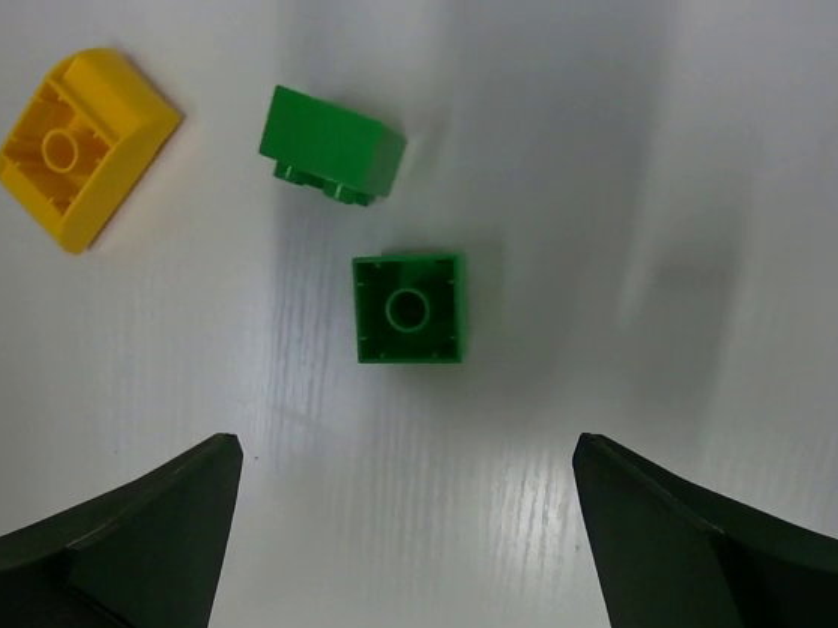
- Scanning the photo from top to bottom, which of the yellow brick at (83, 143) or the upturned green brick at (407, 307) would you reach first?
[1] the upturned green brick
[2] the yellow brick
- 2
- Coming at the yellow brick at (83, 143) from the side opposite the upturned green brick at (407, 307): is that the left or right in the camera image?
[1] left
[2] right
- 1
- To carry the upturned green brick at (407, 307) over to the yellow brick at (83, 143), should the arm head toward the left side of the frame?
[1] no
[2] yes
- 2
